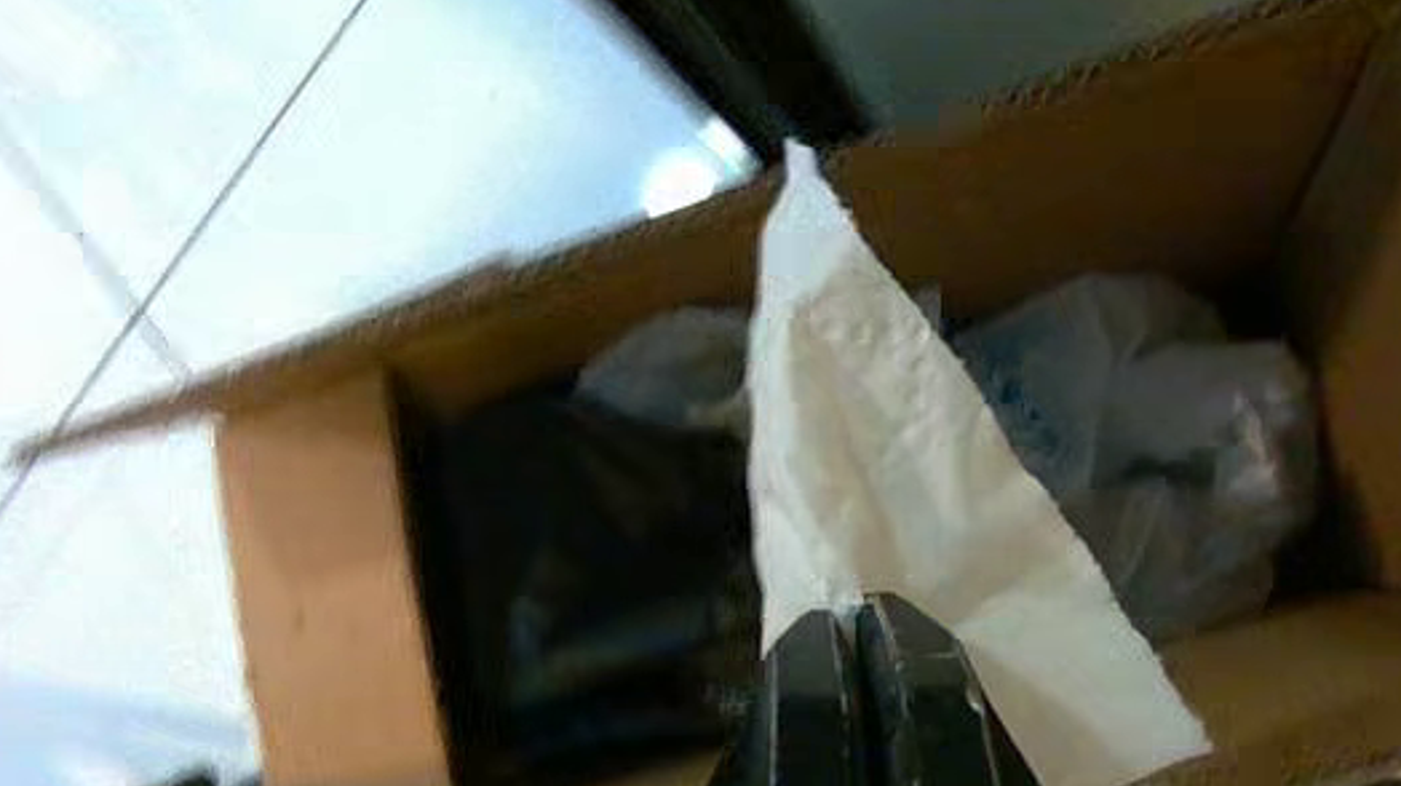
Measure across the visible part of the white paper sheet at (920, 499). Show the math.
Actual size: about 3.4 cm
Edge pixels: (765, 605), (1006, 442)
Size in the image = sqrt((1006 - 765)^2 + (605 - 442)^2) = 291 px
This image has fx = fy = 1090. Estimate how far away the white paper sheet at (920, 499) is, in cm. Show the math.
Depth = focal length * actual size / size in the image = 1090 * 3.4 / 291 = 12.7 cm
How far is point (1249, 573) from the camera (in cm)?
45.0
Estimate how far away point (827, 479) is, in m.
0.123
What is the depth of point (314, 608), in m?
0.380
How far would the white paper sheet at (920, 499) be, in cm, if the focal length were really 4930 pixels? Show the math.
Depth = focal length * actual size / size in the image = 4930 * 3.4 / 291 = 57.6 cm
